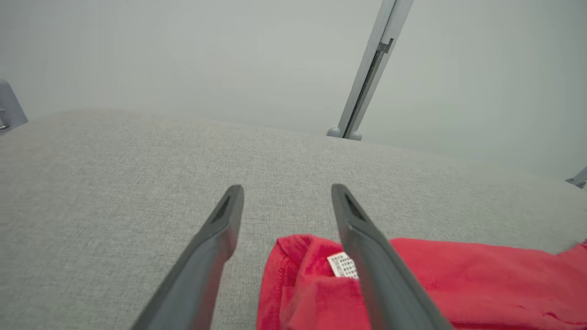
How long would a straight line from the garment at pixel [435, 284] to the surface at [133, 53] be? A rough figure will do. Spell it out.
Seven hundred seventy-six millimetres
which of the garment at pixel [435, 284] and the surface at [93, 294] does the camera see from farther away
The garment at pixel [435, 284]
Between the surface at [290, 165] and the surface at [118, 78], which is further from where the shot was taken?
The surface at [118, 78]
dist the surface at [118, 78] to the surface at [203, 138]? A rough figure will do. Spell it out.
Five hundred twenty-four millimetres
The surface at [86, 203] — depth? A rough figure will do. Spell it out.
One hundred eighty-five millimetres
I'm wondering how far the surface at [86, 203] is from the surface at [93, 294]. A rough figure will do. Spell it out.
Eighty-eight millimetres
